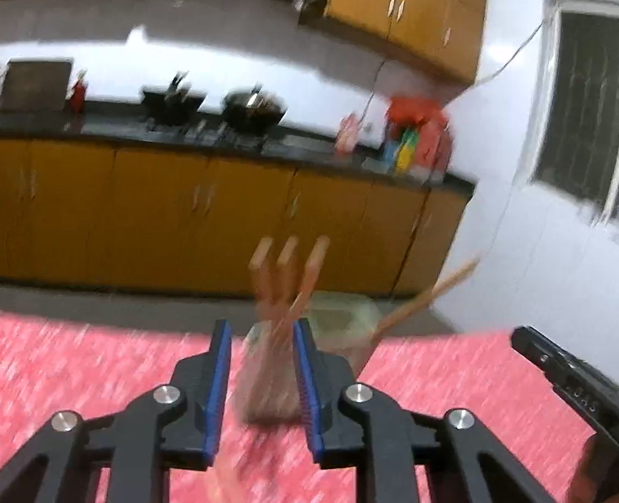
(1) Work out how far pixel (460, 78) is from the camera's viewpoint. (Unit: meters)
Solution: 1.853
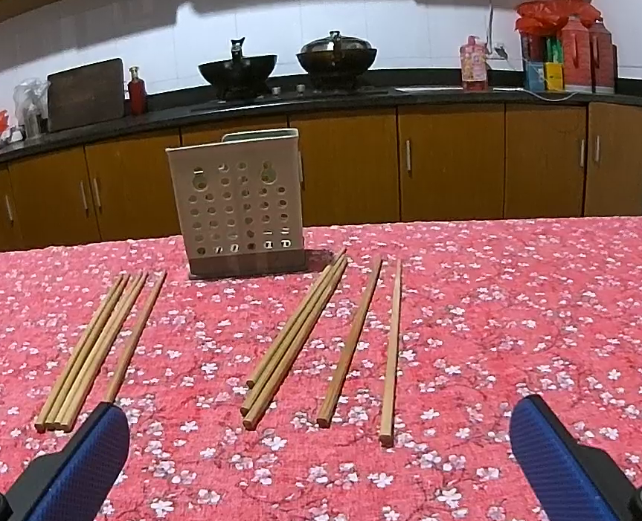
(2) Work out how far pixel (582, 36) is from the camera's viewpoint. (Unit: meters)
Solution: 1.597
